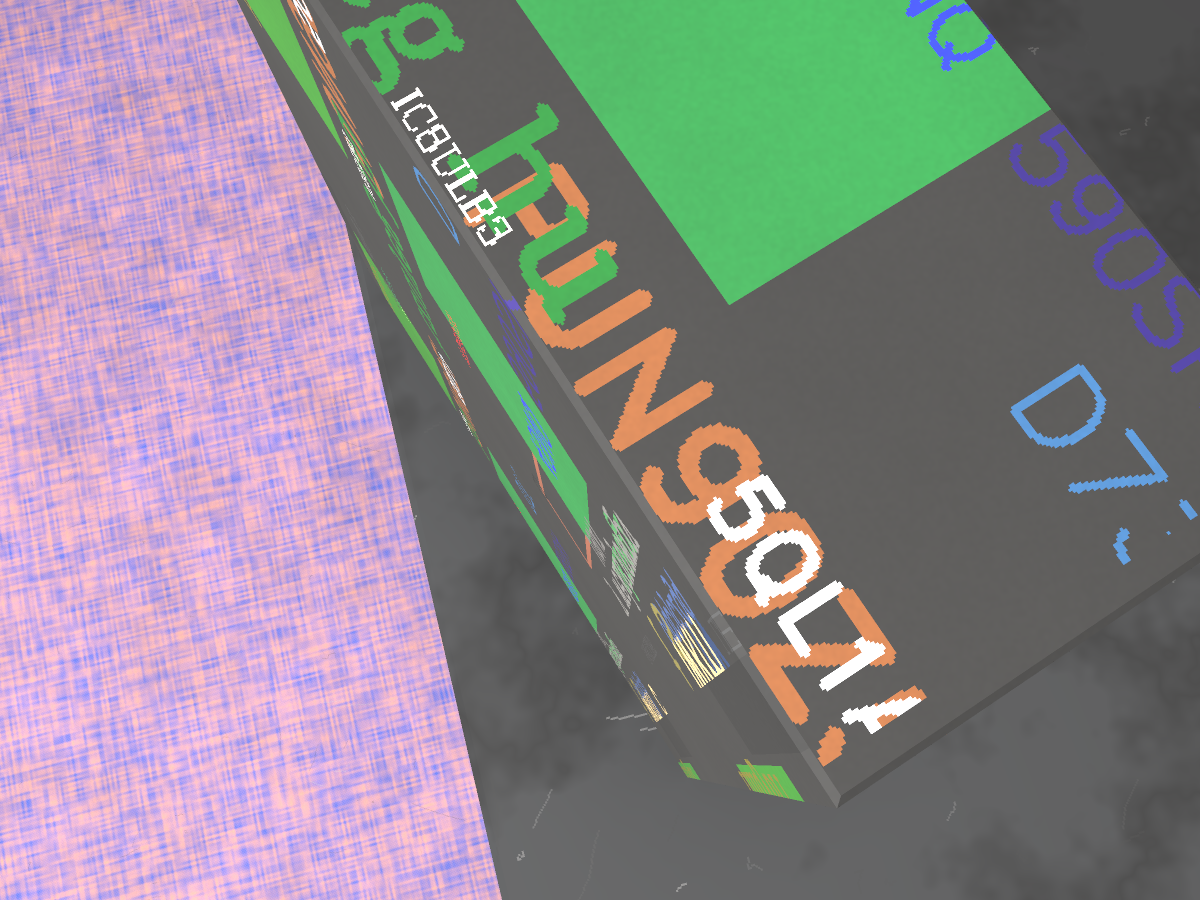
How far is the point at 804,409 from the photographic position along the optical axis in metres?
0.12

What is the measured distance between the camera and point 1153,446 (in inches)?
4.60

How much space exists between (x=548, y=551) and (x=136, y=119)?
87.3 centimetres

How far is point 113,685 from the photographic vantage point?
36.73 inches

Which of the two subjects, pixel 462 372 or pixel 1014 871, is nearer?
pixel 462 372

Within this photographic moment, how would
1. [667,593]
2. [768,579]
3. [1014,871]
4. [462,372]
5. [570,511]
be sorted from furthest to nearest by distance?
[1014,871] > [462,372] > [570,511] > [667,593] > [768,579]

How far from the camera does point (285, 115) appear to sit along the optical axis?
1044 millimetres

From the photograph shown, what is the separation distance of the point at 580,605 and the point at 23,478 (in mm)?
787

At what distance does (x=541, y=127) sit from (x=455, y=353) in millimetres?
99

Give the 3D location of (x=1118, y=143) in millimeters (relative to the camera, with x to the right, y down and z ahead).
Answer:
(146, -87, 355)

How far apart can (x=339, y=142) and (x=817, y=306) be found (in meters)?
0.10

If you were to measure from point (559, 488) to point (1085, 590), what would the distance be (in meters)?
0.09

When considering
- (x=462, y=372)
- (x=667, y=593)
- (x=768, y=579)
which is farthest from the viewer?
(x=462, y=372)

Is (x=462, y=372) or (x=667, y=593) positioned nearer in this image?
(x=667, y=593)

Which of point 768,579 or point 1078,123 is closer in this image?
point 768,579

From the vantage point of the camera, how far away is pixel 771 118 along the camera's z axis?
0.410ft

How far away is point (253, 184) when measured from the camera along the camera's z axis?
3.376ft

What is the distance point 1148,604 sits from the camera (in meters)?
0.32

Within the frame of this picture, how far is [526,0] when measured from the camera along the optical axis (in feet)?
0.42

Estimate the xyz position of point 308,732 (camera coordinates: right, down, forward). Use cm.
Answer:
(-21.4, 20.7, 92.4)

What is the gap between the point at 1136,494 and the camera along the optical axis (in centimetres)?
11.6

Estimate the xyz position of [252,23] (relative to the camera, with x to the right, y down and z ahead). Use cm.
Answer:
(-6.1, -7.4, 21.9)

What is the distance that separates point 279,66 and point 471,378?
63 millimetres
